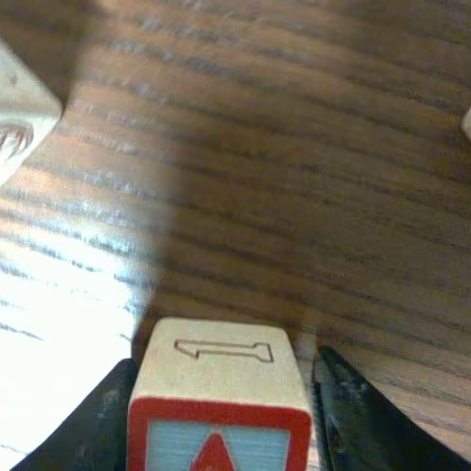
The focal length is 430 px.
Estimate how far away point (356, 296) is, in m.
0.094
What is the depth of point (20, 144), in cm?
8.0
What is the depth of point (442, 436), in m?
0.101
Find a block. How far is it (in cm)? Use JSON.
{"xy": [220, 414], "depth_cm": 6.9}
